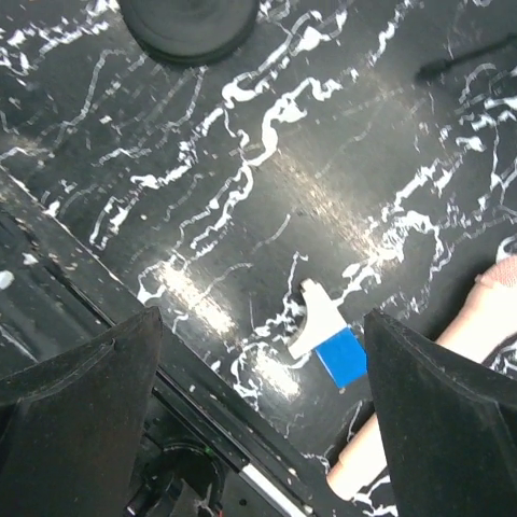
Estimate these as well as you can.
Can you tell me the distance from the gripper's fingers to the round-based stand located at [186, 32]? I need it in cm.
29.2cm

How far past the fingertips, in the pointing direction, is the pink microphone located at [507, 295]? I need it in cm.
10.0cm

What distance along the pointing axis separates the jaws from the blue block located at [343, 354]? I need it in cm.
7.4cm

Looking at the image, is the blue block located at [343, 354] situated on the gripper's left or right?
right

